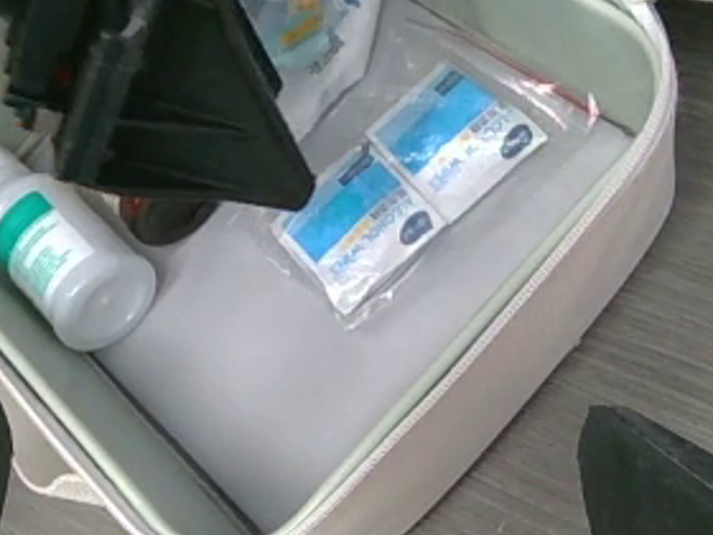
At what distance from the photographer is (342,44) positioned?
403 millimetres

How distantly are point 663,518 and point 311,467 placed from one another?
0.262 meters

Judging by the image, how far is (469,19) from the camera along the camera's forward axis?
0.399 meters

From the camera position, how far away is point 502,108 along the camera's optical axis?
390 millimetres

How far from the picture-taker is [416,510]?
347mm

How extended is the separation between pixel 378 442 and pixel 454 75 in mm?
163

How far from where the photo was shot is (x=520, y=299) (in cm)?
29.1

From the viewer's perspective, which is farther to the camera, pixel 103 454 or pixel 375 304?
pixel 375 304

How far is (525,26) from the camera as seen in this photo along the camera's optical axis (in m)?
0.369

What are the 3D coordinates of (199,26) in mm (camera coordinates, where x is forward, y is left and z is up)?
(277, 43, 66)

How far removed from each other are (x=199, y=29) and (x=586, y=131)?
0.552 ft

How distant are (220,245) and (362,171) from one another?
68mm

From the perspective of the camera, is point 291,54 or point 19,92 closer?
point 19,92

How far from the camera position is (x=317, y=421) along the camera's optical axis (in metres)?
0.376

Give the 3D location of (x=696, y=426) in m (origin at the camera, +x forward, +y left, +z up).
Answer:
(0.345, -0.116, -0.054)

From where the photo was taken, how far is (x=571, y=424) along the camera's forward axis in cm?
35.6

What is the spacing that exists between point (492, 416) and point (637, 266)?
8.2 centimetres

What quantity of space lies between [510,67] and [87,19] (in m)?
0.186

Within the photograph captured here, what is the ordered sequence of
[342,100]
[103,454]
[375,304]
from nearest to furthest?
[103,454], [375,304], [342,100]

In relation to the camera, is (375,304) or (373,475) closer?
(373,475)

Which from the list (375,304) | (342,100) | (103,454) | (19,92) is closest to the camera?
(19,92)

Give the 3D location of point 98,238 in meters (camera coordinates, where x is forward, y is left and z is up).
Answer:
(0.386, 0.101, 0.011)

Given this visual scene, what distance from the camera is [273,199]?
0.325 metres
